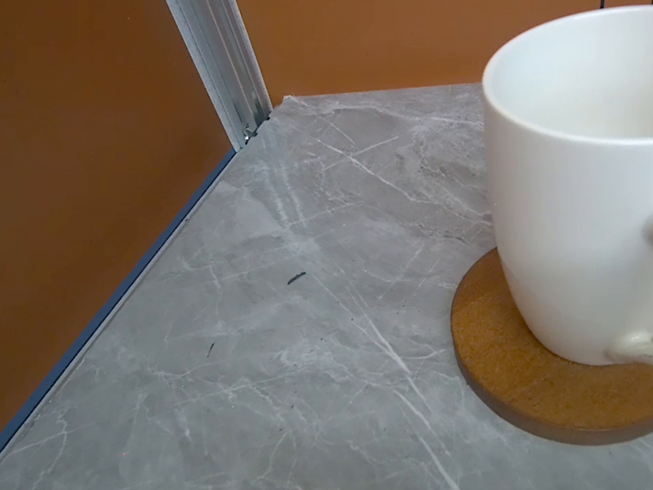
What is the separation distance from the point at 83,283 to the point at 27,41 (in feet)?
0.474

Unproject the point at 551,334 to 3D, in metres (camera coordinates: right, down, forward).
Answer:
(0.085, 0.031, 0.162)

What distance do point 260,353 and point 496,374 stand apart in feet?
0.401

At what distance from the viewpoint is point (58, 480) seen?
0.742ft

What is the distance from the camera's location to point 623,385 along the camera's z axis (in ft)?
0.520

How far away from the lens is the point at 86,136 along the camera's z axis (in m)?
0.372

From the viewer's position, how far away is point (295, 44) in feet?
1.574

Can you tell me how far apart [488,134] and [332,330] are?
0.135 m

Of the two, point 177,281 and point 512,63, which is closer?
point 512,63

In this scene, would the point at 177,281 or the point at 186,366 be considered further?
the point at 177,281

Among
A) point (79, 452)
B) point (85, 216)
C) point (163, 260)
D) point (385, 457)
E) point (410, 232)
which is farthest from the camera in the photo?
point (85, 216)

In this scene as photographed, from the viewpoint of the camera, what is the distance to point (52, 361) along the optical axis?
333 mm

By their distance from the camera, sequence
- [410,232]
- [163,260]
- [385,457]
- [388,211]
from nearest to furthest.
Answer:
[385,457] → [410,232] → [388,211] → [163,260]

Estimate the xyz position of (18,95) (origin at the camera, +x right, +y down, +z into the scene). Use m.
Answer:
(-0.182, -0.082, 0.331)

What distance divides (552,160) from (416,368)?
0.402 ft

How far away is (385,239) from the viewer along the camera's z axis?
283 mm

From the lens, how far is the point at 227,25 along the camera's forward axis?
1.577ft

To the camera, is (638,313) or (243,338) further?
(243,338)

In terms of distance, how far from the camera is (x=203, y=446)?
21.4cm

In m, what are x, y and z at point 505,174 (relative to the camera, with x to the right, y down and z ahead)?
(0.054, -0.019, 0.133)

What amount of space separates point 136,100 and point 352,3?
19.7cm

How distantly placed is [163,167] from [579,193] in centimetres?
38.6

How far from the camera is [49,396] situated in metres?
0.272
